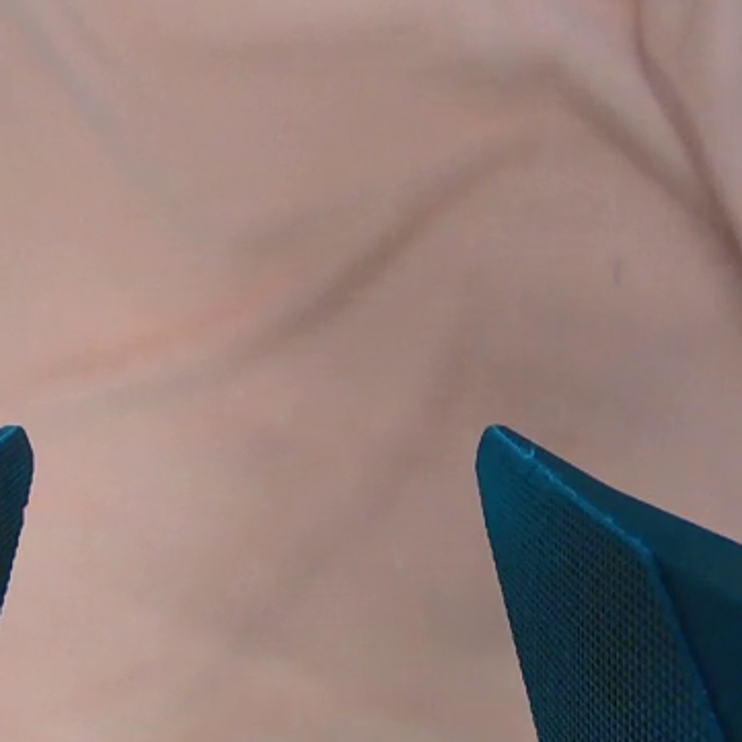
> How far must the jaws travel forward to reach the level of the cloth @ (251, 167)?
12.5 centimetres.
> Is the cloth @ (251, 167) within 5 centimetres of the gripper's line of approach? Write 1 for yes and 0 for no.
1
